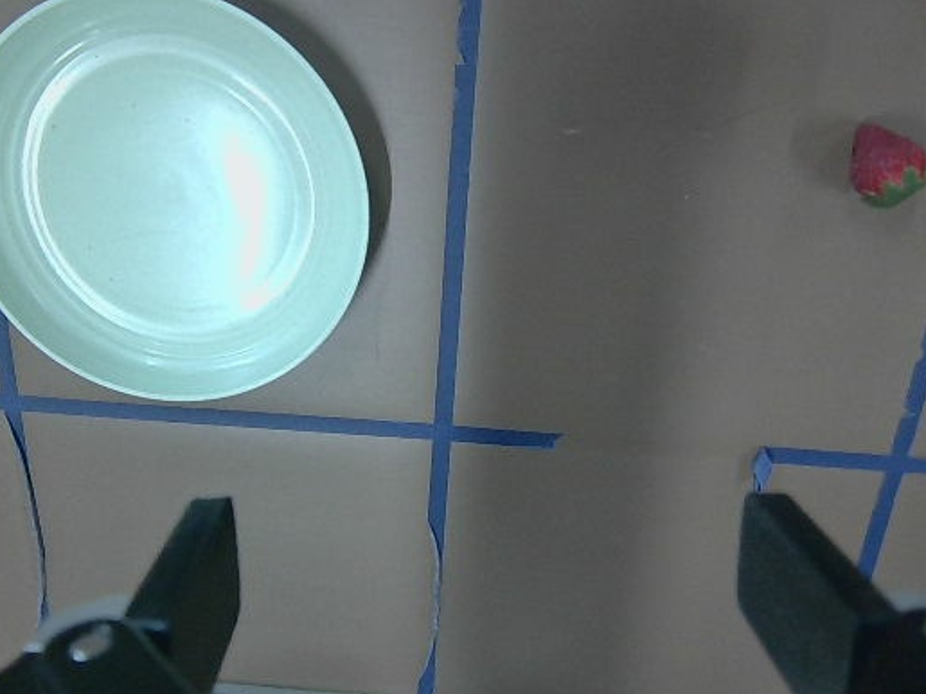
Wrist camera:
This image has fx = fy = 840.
how far do the fingers have to go forward to get to the gripped strawberry seen at (x=889, y=162)
(A) 0.115 m
(B) 0.061 m
(C) 0.218 m

C

The gripped strawberry seen at (x=889, y=162): how far above or below the gripper axis, as the wrist camera sees it?
(A) 0.060 m up
(B) 0.060 m down

A

Lateral shift needed to align the end effector with the gripped strawberry seen at (x=889, y=162)?
(A) 0.181 m left
(B) 0.181 m right

B

